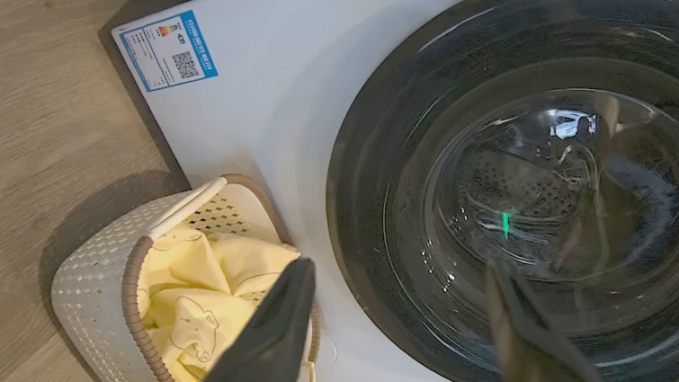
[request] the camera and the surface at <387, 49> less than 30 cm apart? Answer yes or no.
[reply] No.
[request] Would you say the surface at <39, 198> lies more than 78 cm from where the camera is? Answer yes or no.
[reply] No.
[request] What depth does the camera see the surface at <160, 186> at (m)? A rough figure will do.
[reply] 0.61 m.
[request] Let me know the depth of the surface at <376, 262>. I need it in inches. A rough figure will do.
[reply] 20 in.
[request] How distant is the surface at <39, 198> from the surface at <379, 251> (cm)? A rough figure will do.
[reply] 36 cm.
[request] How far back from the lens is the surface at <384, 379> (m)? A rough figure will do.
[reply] 0.67 m.
